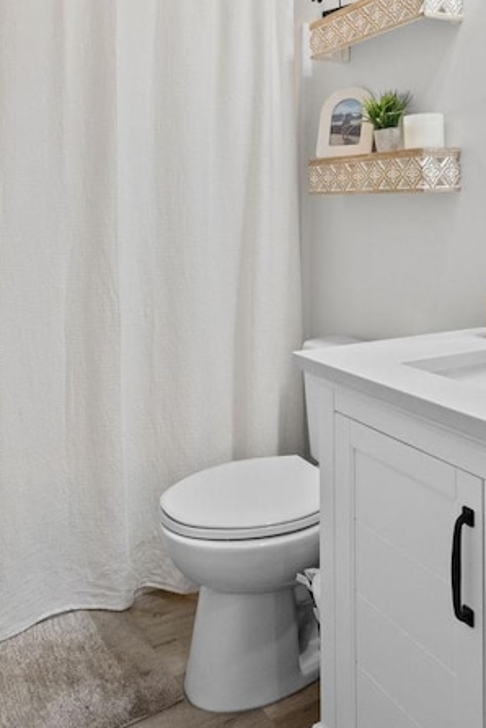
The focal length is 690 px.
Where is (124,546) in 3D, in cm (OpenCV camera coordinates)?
(-34, 50, 218)

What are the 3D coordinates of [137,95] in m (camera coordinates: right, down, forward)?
(-0.32, -0.82, 1.97)

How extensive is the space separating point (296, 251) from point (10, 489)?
1.10 meters

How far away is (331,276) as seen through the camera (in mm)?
2227

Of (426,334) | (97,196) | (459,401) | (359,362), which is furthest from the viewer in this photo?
(97,196)

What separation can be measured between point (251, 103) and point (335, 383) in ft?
3.97

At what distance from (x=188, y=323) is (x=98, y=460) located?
0.47 m

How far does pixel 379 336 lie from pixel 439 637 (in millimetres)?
1008

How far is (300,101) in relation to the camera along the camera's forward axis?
7.23 feet

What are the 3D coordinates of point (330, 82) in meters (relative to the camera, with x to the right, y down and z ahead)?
(0.29, -0.92, 2.11)

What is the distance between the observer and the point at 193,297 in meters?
2.15

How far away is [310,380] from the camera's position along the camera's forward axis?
1.39m

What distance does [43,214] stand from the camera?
1911 millimetres

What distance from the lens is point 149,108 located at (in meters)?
1.98

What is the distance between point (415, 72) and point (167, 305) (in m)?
1.00

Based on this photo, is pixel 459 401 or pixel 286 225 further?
pixel 286 225

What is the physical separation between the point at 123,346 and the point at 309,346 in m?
0.56

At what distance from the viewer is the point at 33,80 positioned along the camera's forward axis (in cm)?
183

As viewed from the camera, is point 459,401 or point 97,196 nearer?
point 459,401

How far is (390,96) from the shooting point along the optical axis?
5.87 ft

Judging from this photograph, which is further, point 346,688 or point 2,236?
point 2,236

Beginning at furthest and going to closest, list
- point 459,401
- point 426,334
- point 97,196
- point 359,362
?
point 97,196, point 426,334, point 359,362, point 459,401

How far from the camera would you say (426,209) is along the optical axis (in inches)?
69.2
